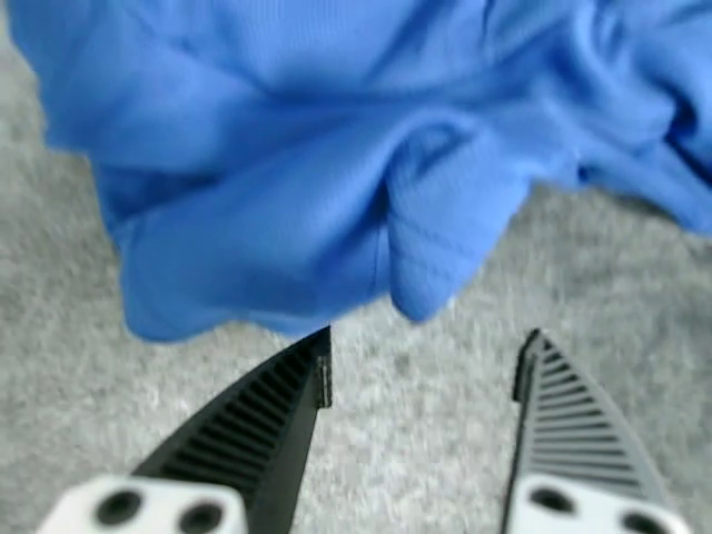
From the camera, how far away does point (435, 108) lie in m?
0.113

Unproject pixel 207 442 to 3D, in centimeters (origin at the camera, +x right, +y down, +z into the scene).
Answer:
(-2.5, 3.0, 8.7)

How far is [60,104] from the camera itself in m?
0.139

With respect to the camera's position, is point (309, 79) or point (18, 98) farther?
point (18, 98)

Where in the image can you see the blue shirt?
[335, 167]

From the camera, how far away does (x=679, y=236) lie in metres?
0.151

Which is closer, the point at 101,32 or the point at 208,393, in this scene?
the point at 101,32

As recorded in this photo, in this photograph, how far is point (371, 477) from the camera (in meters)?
0.164

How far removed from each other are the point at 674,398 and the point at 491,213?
9.4 centimetres

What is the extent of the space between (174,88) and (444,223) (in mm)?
86

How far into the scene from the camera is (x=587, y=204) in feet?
0.500

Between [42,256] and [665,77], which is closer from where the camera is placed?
[665,77]

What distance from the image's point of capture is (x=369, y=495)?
0.539ft

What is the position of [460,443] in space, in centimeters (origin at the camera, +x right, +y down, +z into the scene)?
(3.4, 5.6, 16.1)

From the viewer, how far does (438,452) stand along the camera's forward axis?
161 millimetres

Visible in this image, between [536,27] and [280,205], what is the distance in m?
0.077

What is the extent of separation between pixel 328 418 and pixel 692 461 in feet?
0.372

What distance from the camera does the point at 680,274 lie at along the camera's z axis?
152mm
